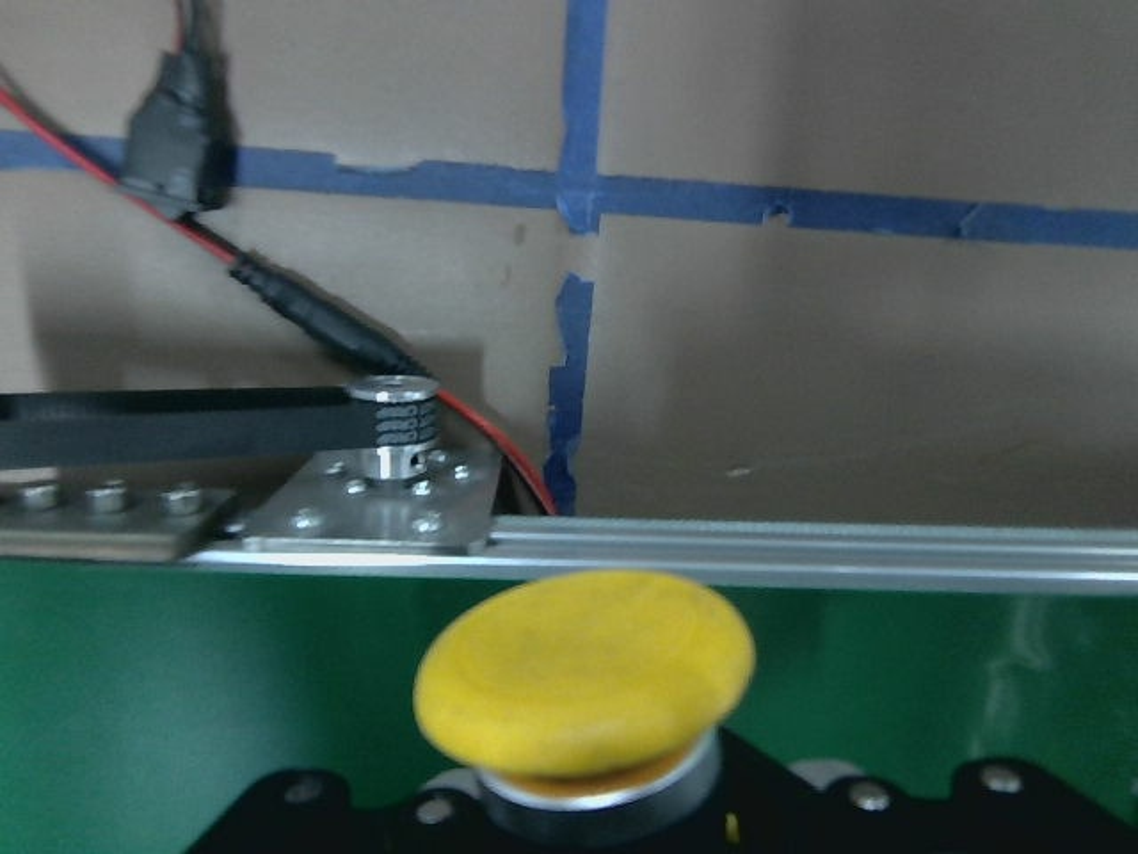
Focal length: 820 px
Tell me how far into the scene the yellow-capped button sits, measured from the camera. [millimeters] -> 118 millimetres
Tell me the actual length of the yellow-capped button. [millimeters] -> 52 millimetres
